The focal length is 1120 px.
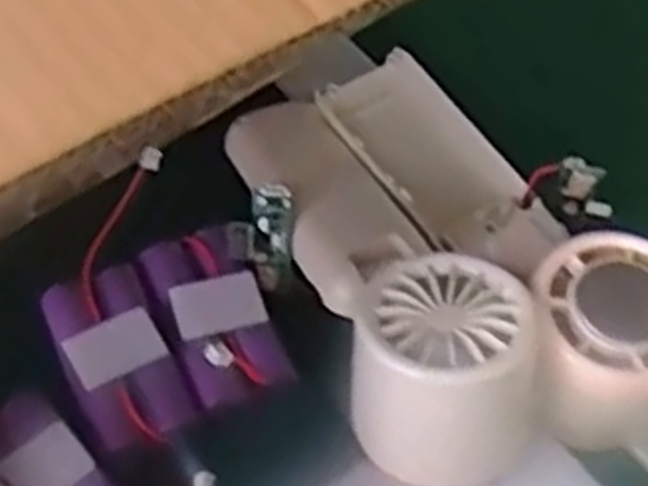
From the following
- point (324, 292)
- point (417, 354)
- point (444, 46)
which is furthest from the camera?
point (444, 46)

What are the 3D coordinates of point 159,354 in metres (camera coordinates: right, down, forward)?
(-0.055, 0.037, 0.372)

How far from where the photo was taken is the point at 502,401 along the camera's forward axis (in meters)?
0.34

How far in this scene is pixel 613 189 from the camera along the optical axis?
2.047 feet

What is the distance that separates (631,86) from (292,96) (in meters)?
0.23

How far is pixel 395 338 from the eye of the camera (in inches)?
13.23

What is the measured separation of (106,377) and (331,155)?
11.9 cm

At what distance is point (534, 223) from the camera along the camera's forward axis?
403 mm

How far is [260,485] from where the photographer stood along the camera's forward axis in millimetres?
357

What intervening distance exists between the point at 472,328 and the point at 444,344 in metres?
0.01

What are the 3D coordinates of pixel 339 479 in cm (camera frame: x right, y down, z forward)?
(0.5, 7.6, 36.4)

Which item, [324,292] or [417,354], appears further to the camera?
[324,292]

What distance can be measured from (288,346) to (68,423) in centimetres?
7.9

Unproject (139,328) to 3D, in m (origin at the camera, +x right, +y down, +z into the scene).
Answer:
(-0.062, 0.029, 0.374)

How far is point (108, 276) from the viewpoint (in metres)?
0.39

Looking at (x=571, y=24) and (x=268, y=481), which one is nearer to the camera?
(x=268, y=481)

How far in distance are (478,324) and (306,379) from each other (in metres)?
0.07

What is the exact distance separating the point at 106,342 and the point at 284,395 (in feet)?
0.20

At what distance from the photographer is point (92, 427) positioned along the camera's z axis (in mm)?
354

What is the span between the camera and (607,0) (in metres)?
0.59

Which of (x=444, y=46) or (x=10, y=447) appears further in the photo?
(x=444, y=46)

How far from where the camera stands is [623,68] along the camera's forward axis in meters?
0.60

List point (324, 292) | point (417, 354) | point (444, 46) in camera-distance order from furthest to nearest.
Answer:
point (444, 46), point (324, 292), point (417, 354)
